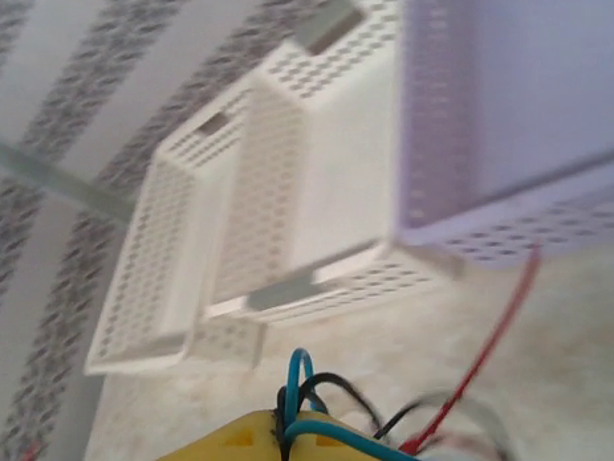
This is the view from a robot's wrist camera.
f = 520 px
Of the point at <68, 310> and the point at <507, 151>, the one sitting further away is the point at <68, 310>.
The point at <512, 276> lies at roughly 33.2 cm from the camera.
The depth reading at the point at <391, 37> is 51.1 cm.
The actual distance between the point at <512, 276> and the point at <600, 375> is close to 8.0 cm.
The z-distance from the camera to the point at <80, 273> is 87.4 cm.
